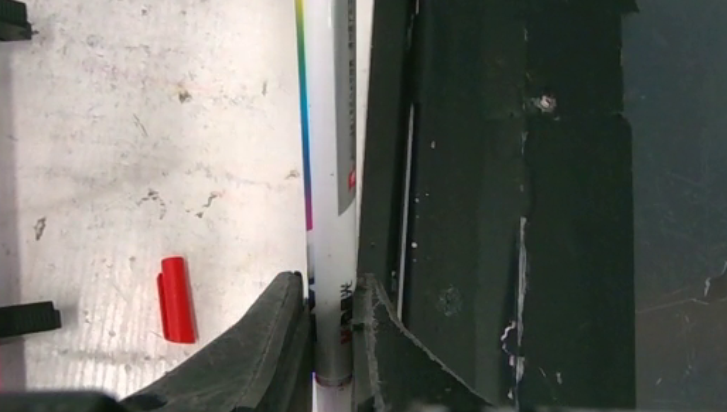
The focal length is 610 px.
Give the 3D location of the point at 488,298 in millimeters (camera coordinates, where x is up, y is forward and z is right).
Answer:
(-49, 329, 67)

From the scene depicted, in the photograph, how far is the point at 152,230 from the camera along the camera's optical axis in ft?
0.979

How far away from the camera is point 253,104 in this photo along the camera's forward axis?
0.322 m

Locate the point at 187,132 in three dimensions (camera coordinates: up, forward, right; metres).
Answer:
(0.037, 0.311, -0.090)

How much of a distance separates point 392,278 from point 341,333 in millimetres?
222

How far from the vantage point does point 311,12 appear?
99 millimetres

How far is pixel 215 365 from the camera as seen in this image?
0.286ft

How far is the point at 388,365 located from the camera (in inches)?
3.45

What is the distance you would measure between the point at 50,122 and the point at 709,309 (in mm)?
376

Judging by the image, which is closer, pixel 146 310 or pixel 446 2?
pixel 146 310

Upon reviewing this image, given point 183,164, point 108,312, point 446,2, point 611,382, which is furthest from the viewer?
point 446,2

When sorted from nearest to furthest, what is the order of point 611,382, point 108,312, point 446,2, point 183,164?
point 108,312 → point 183,164 → point 611,382 → point 446,2

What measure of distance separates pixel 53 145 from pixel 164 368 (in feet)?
0.399

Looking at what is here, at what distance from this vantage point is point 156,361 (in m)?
0.287

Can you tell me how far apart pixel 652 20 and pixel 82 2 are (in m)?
0.336

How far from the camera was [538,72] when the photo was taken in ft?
1.191

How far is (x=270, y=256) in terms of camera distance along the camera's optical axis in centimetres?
30.9

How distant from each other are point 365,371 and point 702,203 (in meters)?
0.349

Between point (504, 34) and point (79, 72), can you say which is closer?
point (79, 72)

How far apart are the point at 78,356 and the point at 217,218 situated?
9.1 centimetres

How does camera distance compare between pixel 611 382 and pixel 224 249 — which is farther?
pixel 611 382

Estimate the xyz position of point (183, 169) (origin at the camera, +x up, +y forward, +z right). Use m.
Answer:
(0.018, 0.307, -0.091)

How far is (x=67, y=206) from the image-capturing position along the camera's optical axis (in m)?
0.291
